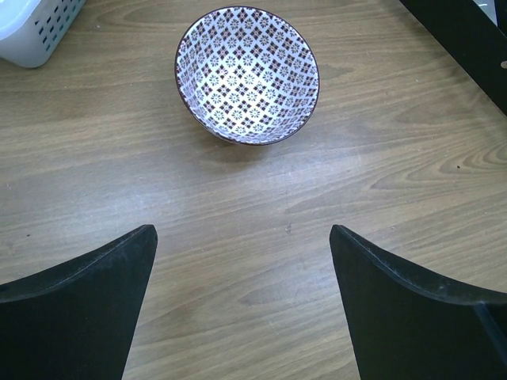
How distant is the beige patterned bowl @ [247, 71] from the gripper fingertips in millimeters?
197mm
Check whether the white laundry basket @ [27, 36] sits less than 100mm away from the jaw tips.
no
